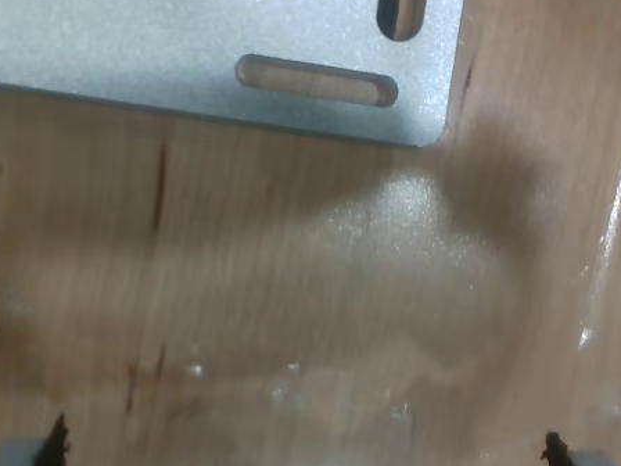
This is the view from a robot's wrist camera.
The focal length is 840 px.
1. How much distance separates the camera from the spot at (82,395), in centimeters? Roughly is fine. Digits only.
16
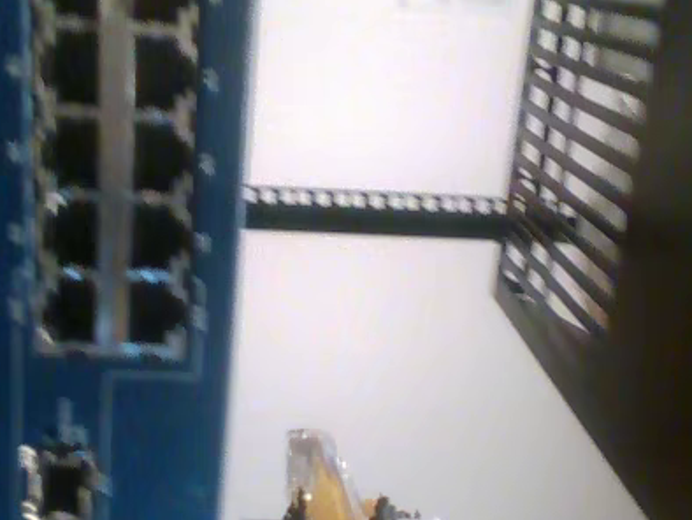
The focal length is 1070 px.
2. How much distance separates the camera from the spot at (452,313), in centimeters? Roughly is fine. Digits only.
317
